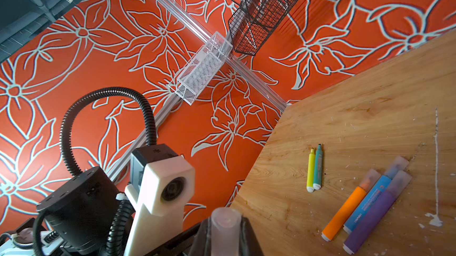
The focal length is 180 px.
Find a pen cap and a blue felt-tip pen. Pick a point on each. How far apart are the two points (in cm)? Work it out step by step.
Pen cap: pixel (401, 179), depth ≈ 25.0 cm
Blue felt-tip pen: pixel (399, 164), depth ≈ 26.5 cm
Offset across the image ≈ 2.1 cm
Depth offset = 26.5 - 25.0 = 1.5 cm
Distance = √(offset across the image² + depth offset²) = √(2.1² + 1.5²) = 2.6 cm
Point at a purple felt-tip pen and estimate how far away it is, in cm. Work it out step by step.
Position in the image: (357, 238)
Edge pixels: (346, 251), (406, 173)
Size in pixels = √((406 - 346)² + (251 - 173)²) = 98 px
Actual size ≈ 13.4 cm
Distance = focal length × actual size / size in pixels = 180 × 13.4 / 98 = 24.6 cm
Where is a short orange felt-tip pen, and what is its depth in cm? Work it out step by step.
Position in the image: (352, 202)
Edge pixels: (324, 239), (376, 171)
Size in pixels = √((376 - 324)² + (239 - 171)²) = 86 px
Actual size ≈ 13.3 cm
Distance = focal length × actual size / size in pixels = 180 × 13.3 / 86 = 27.8 cm
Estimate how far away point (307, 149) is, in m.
0.500
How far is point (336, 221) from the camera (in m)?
0.288
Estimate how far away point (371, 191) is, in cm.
27.1
